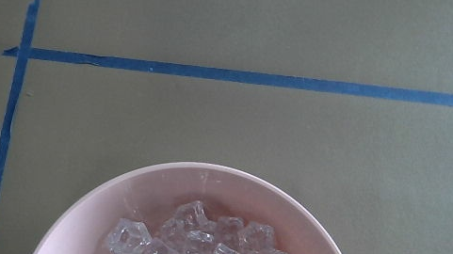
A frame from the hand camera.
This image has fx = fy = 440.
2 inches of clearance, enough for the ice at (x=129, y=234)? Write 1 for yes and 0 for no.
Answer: 1
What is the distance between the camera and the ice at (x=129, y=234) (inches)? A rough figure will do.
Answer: 12 inches.
